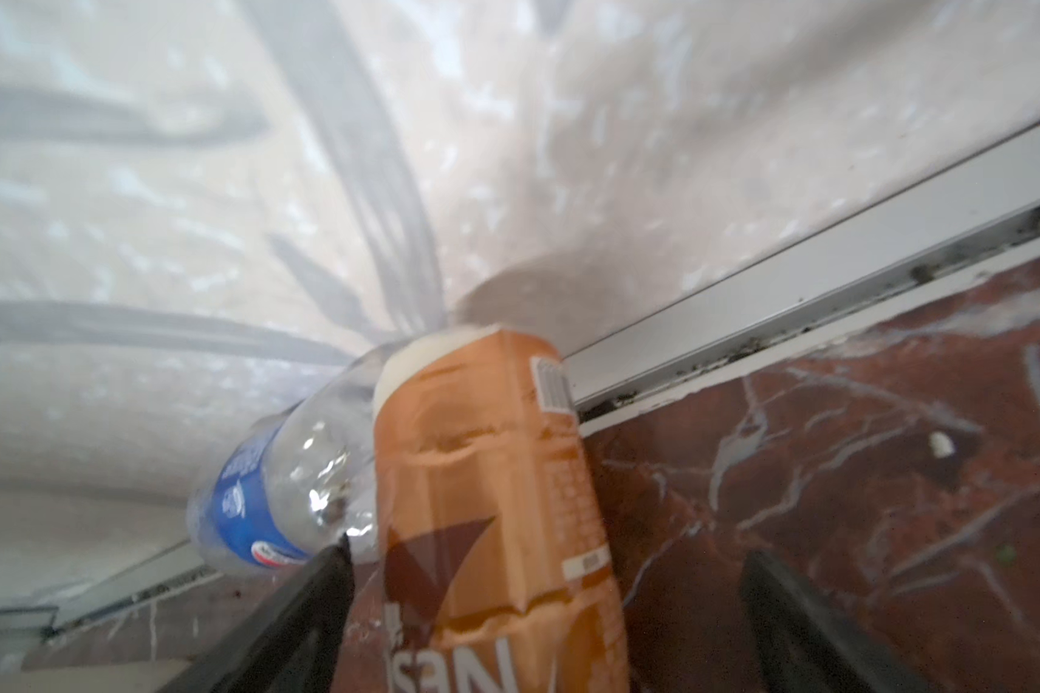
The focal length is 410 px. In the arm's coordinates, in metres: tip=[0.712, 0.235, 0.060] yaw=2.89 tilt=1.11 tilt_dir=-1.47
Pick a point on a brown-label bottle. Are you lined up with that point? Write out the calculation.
Brown-label bottle: pixel (489, 500)
Spot straight below the gripper: (536, 566)
Gap right in the image ~ 0.003 m
Gap up in the image ~ 0.010 m
Image right, in the arm's axes = (cos(yaw), sin(yaw)) = (cos(2.89), sin(2.89)) = (-0.969, 0.249)
Image up, in the arm's axes = (-sin(yaw), cos(yaw)) = (-0.249, -0.969)
Move = gap right * image right + gap up * image up = 0.003 * (-0.969, 0.249) + 0.010 * (-0.249, -0.969) = (-0.005, -0.009) m
New position = tip + move = (0.712, 0.235) + (-0.005, -0.009) = (0.707, 0.226) m
Length of the move = sqrt((-0.005)**2 + (-0.009)**2) = 0.010 m
Lined up (within 0.02 m)? 0.010 < 0.02, so yes
